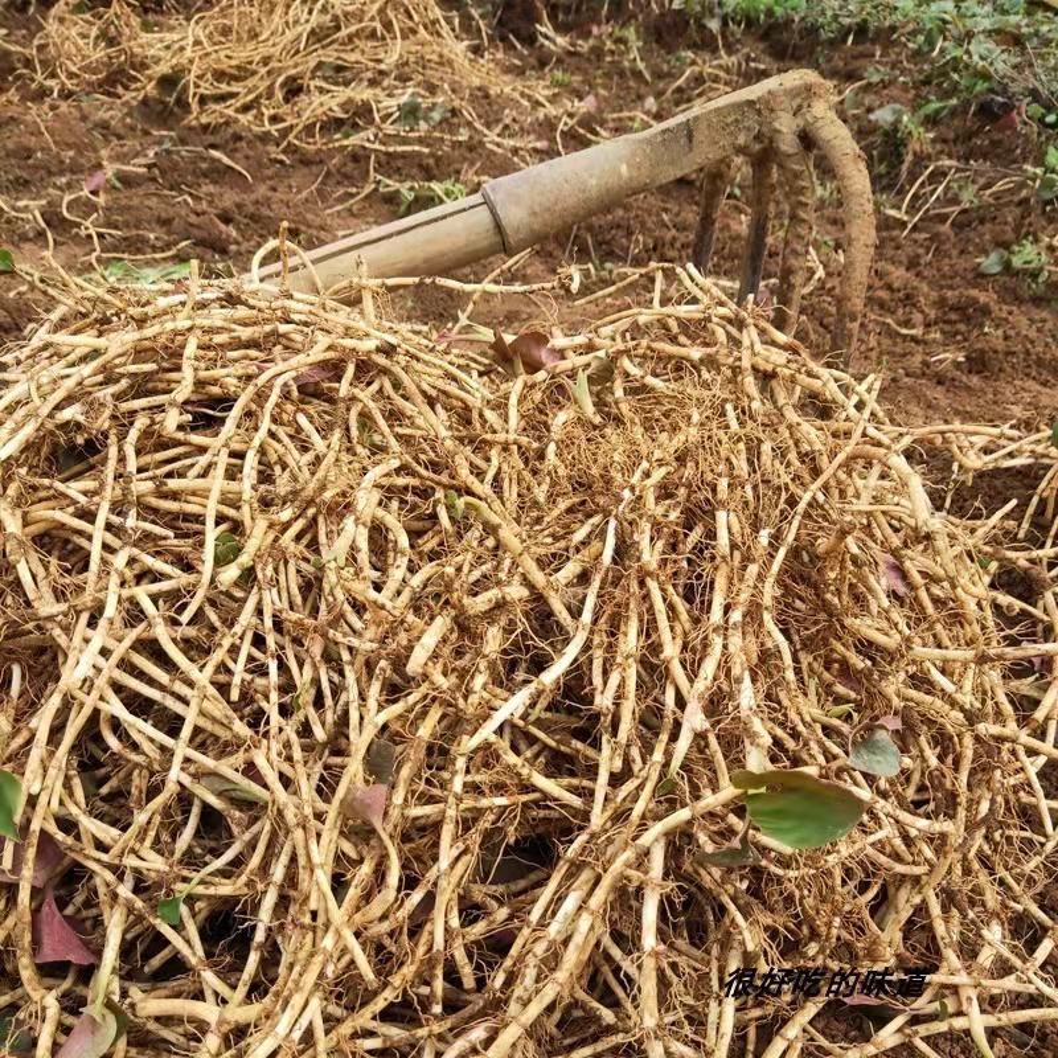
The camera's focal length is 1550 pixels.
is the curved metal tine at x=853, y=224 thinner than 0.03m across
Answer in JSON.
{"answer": true}
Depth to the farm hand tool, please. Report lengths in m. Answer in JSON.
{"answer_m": 1.099}
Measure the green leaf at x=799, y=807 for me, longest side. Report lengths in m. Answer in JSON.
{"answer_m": 0.061}
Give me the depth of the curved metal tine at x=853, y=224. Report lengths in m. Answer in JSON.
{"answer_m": 1.063}
